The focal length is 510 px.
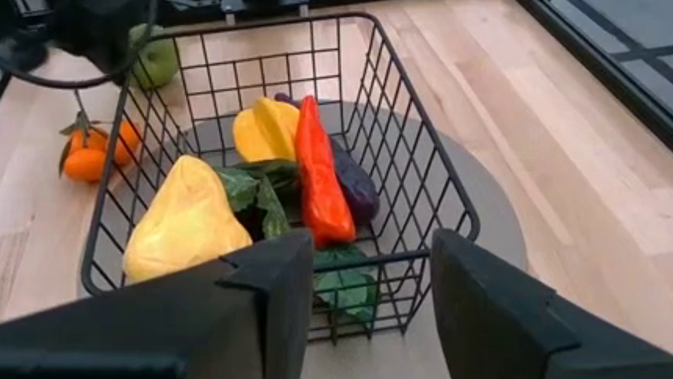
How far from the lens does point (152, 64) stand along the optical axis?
0.537 m

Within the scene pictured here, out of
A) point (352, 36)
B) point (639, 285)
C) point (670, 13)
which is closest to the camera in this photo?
point (639, 285)

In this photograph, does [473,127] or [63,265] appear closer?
[63,265]

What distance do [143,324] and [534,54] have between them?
27.10 inches

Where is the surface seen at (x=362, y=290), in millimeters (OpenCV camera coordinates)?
(17, 66, 336)

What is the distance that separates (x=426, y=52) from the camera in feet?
2.167

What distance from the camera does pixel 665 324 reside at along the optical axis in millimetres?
374

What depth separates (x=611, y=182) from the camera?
478mm

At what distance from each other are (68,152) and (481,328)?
49.3 cm

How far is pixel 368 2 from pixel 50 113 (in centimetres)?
47.0

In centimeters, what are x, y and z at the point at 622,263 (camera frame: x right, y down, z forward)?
(22.6, 5.9, 41.3)

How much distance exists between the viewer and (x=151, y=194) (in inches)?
18.27

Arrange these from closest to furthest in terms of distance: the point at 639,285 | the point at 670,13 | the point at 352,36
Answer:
the point at 639,285
the point at 352,36
the point at 670,13

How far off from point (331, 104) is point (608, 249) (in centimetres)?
30.4

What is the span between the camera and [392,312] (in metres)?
0.372

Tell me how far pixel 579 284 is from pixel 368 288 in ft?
0.573

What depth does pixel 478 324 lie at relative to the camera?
75 millimetres

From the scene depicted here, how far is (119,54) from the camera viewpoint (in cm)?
47.8

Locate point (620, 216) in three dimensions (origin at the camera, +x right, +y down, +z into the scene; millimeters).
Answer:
(245, 23, 448)

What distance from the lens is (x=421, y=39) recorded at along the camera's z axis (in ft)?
2.249

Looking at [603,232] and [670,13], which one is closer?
[603,232]

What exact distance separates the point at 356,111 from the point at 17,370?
526 millimetres

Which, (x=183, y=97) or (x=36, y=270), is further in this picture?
(x=183, y=97)
